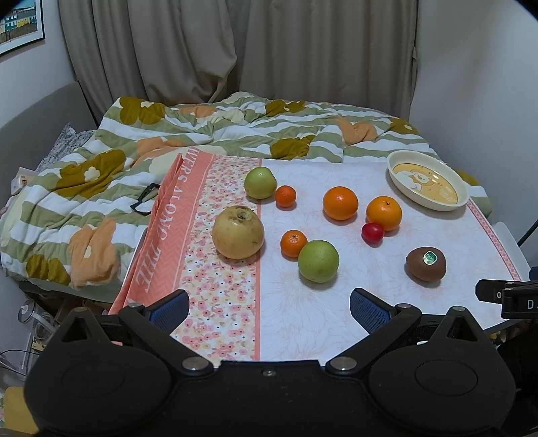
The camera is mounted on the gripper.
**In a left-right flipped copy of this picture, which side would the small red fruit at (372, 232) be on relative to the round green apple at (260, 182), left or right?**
left

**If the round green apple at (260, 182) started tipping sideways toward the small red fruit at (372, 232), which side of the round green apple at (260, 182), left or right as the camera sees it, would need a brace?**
right

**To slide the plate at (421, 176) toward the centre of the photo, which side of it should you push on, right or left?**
right

